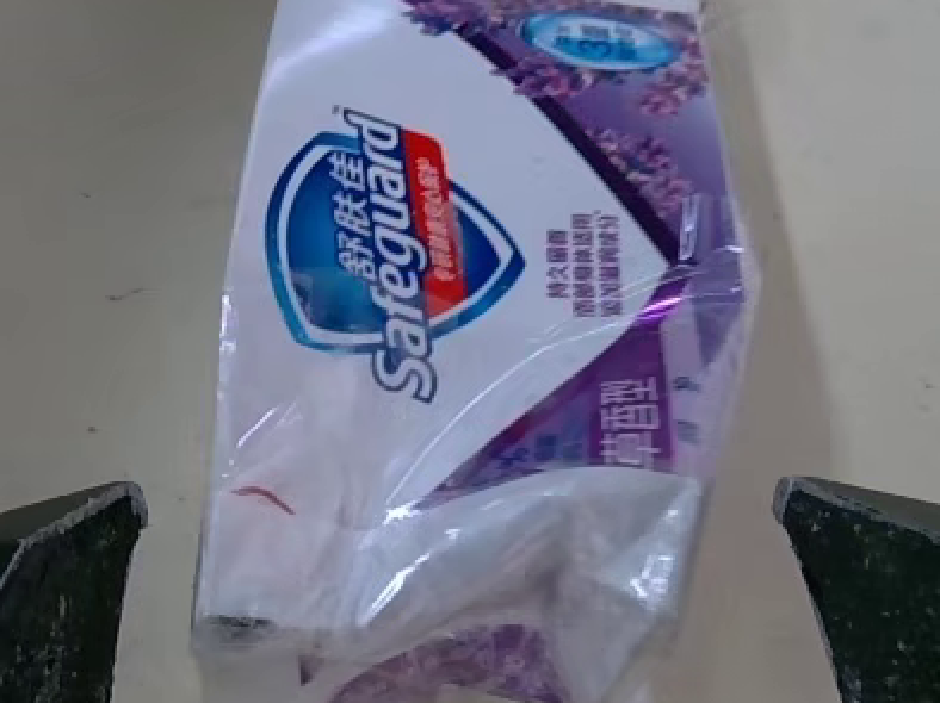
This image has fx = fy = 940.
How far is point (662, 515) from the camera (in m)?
0.100
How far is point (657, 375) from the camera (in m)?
0.104
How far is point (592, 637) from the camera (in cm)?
10.1
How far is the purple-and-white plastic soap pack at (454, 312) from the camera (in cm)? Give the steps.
Physical size ~ 6.0 cm
Opposite edges: (225, 290), (745, 340)
Size in the image = sqrt((745 - 225)**2 + (340 - 290)**2) = 522 px
Distance from the camera = focal length * physical size / size in the image = 940 * 6.0 / 522 = 10.8 cm
